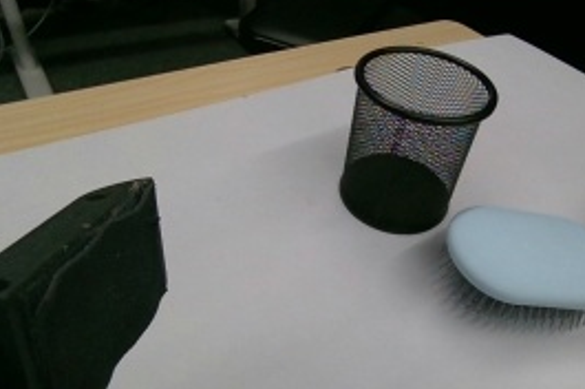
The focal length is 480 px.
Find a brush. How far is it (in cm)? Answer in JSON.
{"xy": [530, 268], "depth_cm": 27.2}
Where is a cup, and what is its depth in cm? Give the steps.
Position in the image: (427, 96)
Edges: (405, 232), (431, 48)
Span in pixels = √((431 - 405)² + (232 - 48)²) = 186 px
True span ≈ 12.8 cm
Distance from the camera = focal length · true span / span in pixels = 480 · 12.8 / 186 = 33.0 cm
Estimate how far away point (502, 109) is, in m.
0.489
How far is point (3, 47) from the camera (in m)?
1.533
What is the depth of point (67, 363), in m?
0.066
